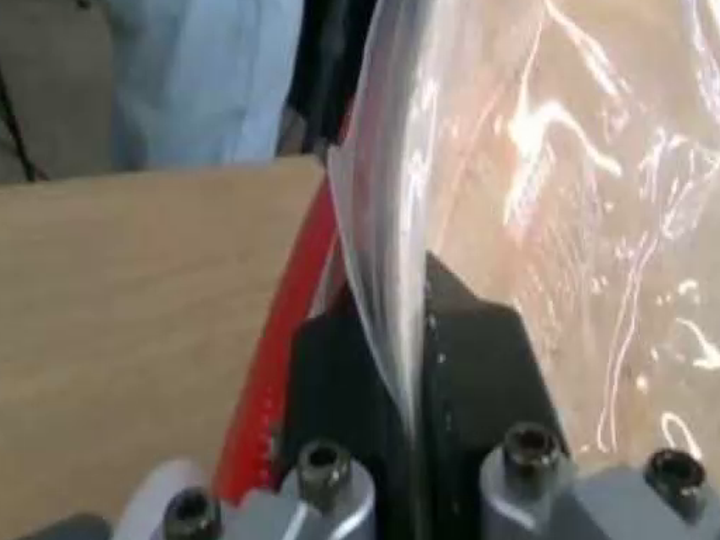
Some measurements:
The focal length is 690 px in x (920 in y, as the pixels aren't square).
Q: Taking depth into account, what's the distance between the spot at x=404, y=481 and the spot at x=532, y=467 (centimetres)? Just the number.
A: 2.1
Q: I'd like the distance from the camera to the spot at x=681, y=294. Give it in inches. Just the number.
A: 8.0
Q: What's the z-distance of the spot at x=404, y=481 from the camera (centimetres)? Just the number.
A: 10.9
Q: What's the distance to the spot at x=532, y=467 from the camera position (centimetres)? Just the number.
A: 9.7
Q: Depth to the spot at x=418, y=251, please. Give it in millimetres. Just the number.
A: 124
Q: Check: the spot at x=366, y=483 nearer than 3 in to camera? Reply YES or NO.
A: NO.
